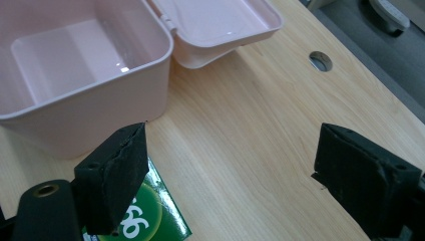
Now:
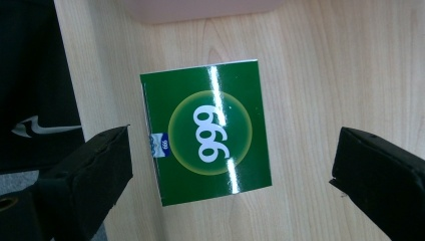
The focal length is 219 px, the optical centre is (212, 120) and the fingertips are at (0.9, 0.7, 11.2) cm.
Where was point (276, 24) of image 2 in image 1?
[169, 122]
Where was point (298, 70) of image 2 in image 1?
[198, 144]
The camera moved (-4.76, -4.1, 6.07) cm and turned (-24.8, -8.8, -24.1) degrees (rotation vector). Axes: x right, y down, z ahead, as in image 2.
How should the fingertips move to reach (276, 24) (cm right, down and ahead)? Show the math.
Match in image 1: (169, 122)
Lens distortion: small
Without the rotation = (169, 122) rotated by (24.8, 8.8, 24.1) degrees = (224, 12)
Parallax in x = 224 - 276 = -52 px
Pixels from centre = 224 - 212 = 12 px
Depth = (focal length · move right - pixels from centre · move ahead) / parallax = (219 · (-4.76) - 12 · 6.07) / (-52) = (-1042.44 - 72.84) / (-52) = -1115.28 / (-52) = 21.4 cm
Right of the camera = (x - centre x) · depth / focal length = (276 - 212) · 21.4 / 219 = 6.3 cm
Down from the camera = (y - centre y) · depth / focal length = (24 - 120) · 21.4 / 219 = -9.4 cm
From the fingertips = (right, down, depth) - fingertips = (6.3, -9.4, 21.4) - (0.9, 0.7, 11.2) = (5.4, -10.1, 10.2) cm
Between the fingers? no
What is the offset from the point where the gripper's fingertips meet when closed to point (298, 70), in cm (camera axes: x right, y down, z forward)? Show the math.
Match in image 1: (198, 144)
Lens distortion: small
Without the rotation = (198, 144) rotated by (24.8, 8.8, 24.1) degrees = (243, 48)
Parallax in x = 243 - 298 = -55 px
Pixels from centre = 243 - 212 = 31 px
Depth = (focal length · move right - pixels from centre · move ahead) / parallax = (219 · (-4.76) - 31 · 6.07) / (-55) = (-1042.44 - 188.17) / (-55) = -1230.61 / (-55) = 22.4 cm
Right of the camera = (x - centre x) · depth / focal length = (298 - 212) · 22.4 / 219 = 8.8 cm
Down from the camera = (y - centre y) · depth / focal length = (70 - 120) · 22.4 / 219 = -5.1 cm
From the fingertips = (right, down, depth) - fingertips = (8.8, -5.1, 22.4) - (0.9, 0.7, 11.2) = (7.9, -5.8, 11.2) cm
Between the fingers? no
